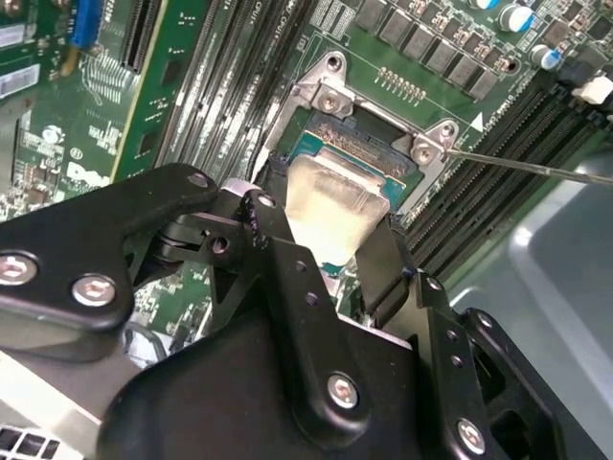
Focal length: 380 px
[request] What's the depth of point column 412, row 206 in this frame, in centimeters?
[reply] 18.1
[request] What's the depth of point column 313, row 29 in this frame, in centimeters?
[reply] 13.9
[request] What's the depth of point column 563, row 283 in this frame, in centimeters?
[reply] 15.8
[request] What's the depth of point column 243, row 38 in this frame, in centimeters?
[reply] 14.0
